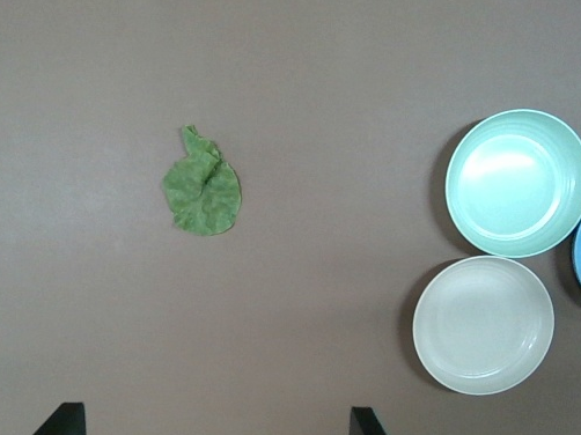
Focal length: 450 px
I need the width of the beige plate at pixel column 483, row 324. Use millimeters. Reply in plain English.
Around 203 millimetres across.
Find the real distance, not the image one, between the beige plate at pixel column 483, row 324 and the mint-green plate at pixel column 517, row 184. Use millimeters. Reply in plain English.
Around 202 millimetres.
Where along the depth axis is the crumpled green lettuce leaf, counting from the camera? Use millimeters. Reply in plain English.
It's 615 millimetres away.
